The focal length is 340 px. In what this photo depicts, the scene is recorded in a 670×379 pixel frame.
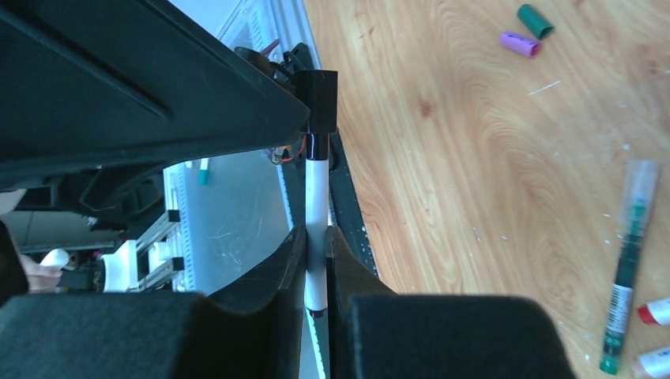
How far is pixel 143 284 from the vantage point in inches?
33.18

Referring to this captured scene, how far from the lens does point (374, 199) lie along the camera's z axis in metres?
0.380

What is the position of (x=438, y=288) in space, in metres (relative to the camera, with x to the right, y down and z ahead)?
(0.100, 0.095, 0.318)

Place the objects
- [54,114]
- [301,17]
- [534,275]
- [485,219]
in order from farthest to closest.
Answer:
[301,17] → [485,219] → [534,275] → [54,114]

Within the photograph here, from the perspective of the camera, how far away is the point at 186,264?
28.52 inches

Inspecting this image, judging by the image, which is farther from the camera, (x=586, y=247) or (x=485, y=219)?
(x=485, y=219)

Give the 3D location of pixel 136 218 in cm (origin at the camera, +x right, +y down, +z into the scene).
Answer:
(-120.2, 19.0, 207.5)

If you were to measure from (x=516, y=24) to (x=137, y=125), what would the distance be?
0.309 metres

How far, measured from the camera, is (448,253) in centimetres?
31.3

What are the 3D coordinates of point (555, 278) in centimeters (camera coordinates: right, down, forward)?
(16.7, 6.8, 25.1)

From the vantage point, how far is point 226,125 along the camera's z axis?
9.0 cm

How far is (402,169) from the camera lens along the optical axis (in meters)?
0.355

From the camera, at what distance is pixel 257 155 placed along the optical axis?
557mm

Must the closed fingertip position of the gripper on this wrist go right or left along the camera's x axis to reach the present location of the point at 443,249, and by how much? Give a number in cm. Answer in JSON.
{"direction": "right", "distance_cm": 11.0}

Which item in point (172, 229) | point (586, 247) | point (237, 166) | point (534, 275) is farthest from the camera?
point (172, 229)

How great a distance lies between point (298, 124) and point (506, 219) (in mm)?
244

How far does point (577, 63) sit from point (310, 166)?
0.792ft

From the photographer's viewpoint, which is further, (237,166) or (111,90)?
(237,166)

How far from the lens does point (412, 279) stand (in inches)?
13.30

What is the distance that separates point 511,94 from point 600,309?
0.173 metres

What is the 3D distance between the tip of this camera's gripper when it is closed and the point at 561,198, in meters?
0.206

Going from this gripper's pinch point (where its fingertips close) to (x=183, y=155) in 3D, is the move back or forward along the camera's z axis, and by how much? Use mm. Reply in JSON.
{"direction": "back", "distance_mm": 59}

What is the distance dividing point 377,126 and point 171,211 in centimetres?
58.4

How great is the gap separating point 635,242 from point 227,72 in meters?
0.265

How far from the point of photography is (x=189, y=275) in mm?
707

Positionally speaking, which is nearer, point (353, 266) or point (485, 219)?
point (353, 266)

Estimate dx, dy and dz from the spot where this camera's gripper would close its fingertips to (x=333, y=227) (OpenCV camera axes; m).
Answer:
(0.006, -0.004, -0.014)
